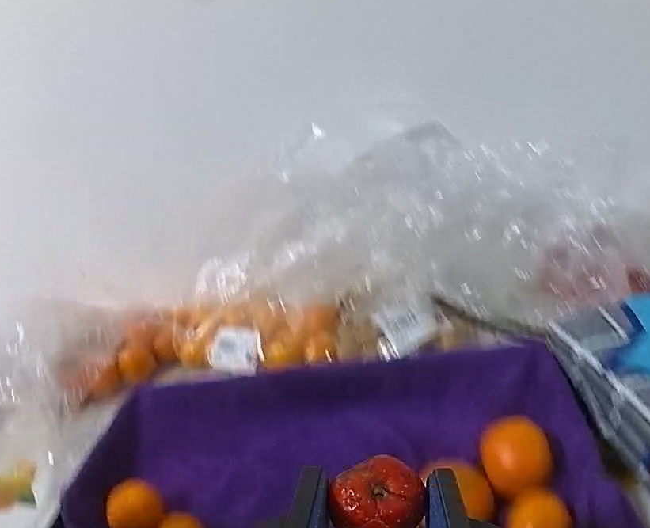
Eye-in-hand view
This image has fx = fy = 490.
Which is the closer of the two, the point at (625,489) or the point at (223,108)?

point at (625,489)

The point at (203,347) is how far from the camera? [millimeters]

453

Could you work out the distance between the point at (391,356) and the point at (138,154)? [millimeters]

350

From where the camera sits, does the point at (391,356) lie nearer than the point at (138,154)? (yes/no)

Yes

Camera-to-point at (531,43) range? [millimeters]

397

How far from the point at (531,43) is the point at (625,489)? [millimeters]

384

